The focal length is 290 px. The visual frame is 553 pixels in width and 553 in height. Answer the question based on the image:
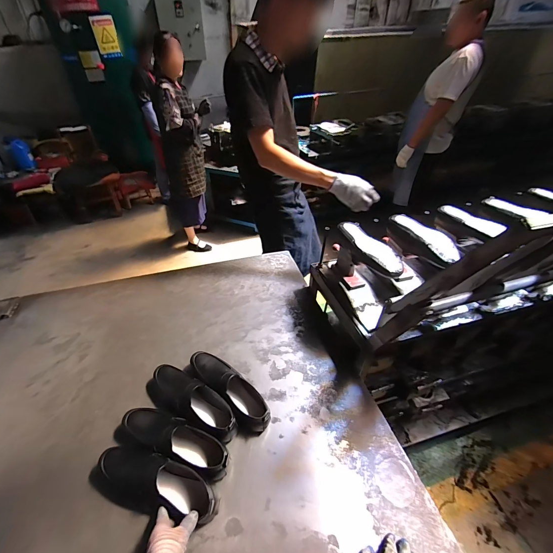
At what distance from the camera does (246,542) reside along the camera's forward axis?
0.547m

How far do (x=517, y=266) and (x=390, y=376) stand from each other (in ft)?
1.844

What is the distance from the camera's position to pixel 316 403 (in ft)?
2.551

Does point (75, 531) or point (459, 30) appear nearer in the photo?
point (75, 531)

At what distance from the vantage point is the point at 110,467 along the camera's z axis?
0.596 metres

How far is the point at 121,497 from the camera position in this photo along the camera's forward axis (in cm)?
57.5

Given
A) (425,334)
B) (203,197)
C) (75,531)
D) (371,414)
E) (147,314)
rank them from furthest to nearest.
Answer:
(203,197) > (147,314) > (425,334) > (371,414) > (75,531)

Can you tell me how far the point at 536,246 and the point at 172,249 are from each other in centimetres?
244.4

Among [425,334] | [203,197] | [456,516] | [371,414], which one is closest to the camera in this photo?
[371,414]

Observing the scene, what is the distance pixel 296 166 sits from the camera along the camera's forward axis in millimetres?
1057

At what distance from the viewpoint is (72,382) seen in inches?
31.10

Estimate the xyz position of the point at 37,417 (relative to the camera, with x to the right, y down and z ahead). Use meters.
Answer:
(-0.649, 0.383, 0.702)

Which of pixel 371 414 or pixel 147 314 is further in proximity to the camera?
pixel 147 314

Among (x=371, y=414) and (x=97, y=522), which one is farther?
(x=371, y=414)

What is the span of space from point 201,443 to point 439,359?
35.36 inches

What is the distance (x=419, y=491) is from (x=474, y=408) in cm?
97.3

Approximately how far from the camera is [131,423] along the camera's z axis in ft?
2.139

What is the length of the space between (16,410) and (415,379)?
1.228 m

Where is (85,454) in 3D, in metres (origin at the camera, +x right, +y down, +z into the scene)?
(-0.468, 0.436, 0.636)

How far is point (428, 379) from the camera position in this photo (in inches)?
39.71

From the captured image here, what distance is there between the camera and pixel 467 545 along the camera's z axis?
3.700 ft

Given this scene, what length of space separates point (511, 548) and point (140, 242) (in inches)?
117.58

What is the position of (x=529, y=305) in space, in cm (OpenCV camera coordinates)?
(77.5, 9.6, 94.7)
